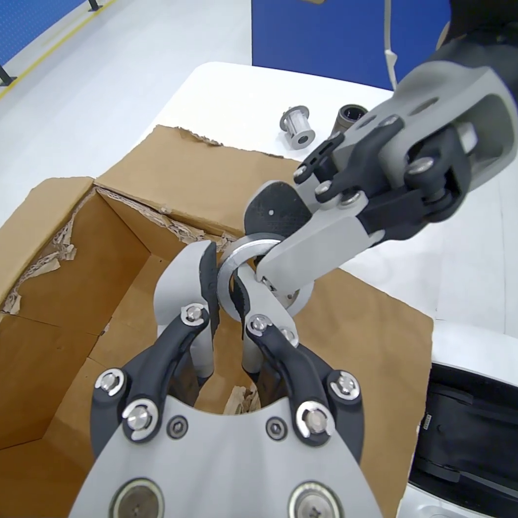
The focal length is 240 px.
**Question:** With the wrist camera held in place, toward which side should the box at (41, 303) be moved to centre it horizontally in the image?
**Answer:** right

**Question:** To bring the box at (41, 303) to the small silver pulley, is the motion to the right or to the left in the image?
**Answer:** right

**Question:** quick one: in the image, would the box at (41, 303) go down or up to get to the small silver pulley?
**Answer:** up

**Question:** The box at (41, 303) is staying where it is; to get the small silver pulley there, must it go farther from the camera or closer to it?
**Answer:** closer

**Question:** Is the small silver pulley thinner than 3 centimetres across? Reply YES or NO.
**Answer:** NO

